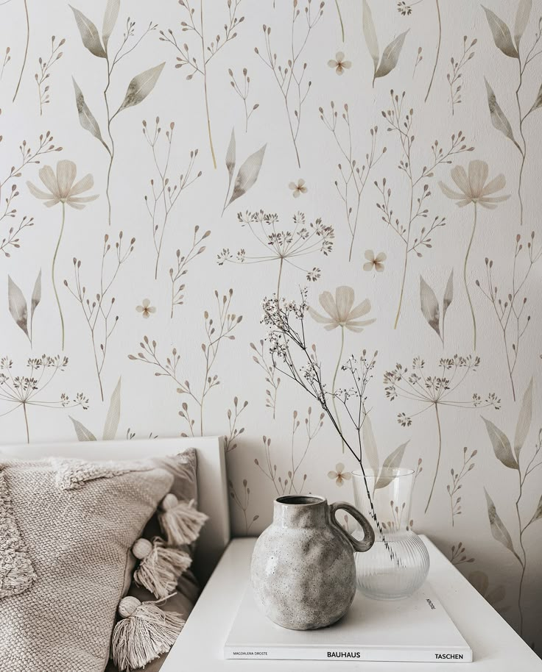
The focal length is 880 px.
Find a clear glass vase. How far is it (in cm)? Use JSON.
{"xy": [398, 541], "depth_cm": 101.3}
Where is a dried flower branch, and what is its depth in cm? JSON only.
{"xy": [314, 380], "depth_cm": 120.9}
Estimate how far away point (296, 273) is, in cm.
124.3
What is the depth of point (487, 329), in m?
1.228
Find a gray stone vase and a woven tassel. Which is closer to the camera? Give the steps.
Gray stone vase: at (306, 563), depth ≈ 92.8 cm
Woven tassel: at (159, 566), depth ≈ 107.8 cm
Comparison: 92.8 < 107.8
Closer to the camera: gray stone vase
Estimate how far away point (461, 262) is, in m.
1.228
